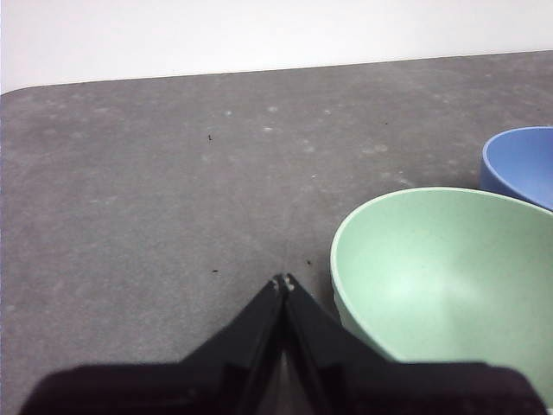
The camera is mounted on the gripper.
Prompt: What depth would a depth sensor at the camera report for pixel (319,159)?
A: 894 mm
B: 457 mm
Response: B

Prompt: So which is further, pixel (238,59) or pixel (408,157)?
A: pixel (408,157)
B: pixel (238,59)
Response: B

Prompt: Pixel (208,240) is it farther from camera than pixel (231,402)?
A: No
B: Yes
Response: B

